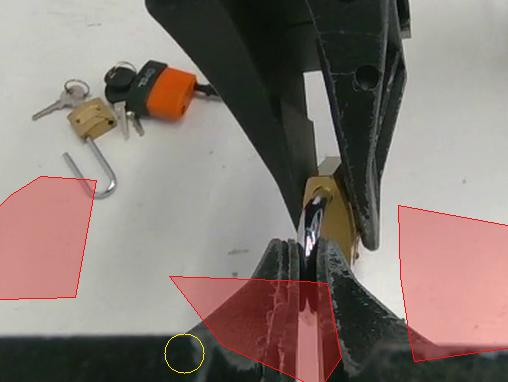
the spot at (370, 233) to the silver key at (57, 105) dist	13 in
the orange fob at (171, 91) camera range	16 in
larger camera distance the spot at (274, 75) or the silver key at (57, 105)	the silver key at (57, 105)
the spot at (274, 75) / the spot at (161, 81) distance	10 in
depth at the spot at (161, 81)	16 in
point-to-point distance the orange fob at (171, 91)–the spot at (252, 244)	5 in
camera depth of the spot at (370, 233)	8 in
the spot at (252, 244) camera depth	14 in
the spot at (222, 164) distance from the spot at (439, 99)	7 in
